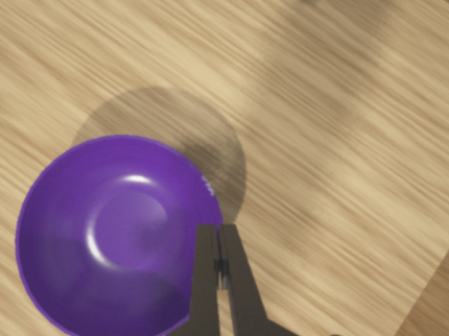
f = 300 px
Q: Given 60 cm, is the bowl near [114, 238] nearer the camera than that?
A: Yes
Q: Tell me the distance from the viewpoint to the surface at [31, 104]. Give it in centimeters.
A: 27.7
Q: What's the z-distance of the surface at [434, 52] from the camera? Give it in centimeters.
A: 30.9
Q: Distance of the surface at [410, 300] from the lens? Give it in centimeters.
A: 29.9
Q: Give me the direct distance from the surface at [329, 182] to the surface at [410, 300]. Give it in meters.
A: 0.130
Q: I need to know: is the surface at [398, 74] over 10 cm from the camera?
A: Yes
